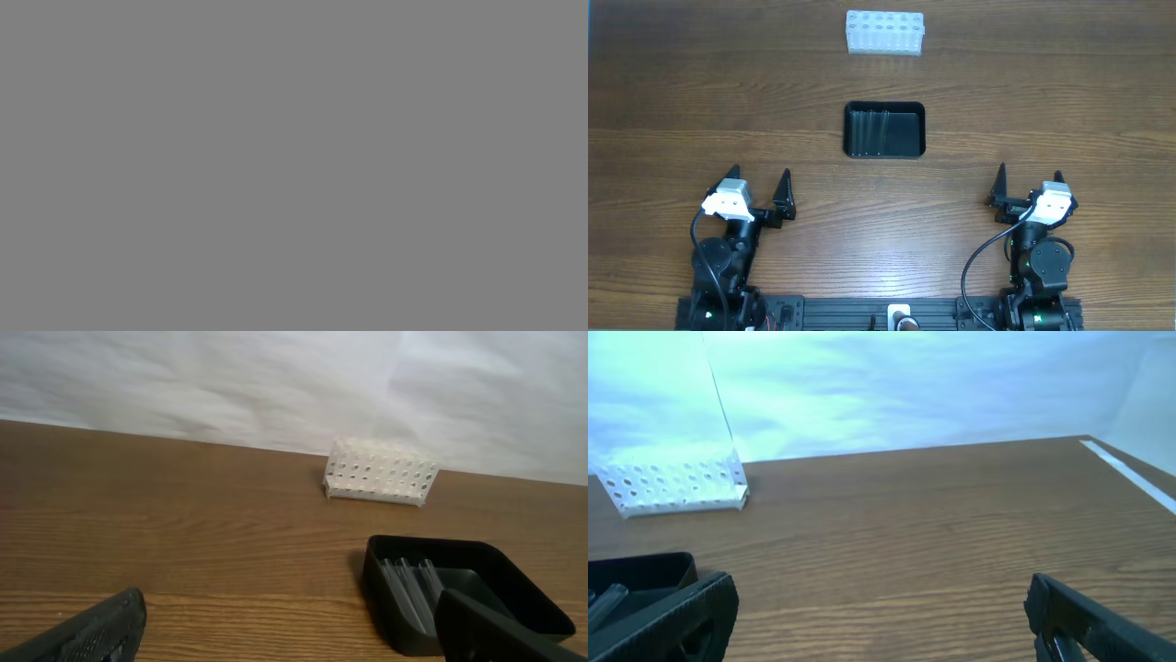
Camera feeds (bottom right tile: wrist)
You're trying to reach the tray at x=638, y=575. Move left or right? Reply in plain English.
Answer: Compared with the jaws, the tray at x=638, y=575 is off to the left.
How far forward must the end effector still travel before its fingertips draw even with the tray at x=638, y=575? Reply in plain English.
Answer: Along the tool axis, the tray at x=638, y=575 sits beyond the tool tip by 13.3 cm.
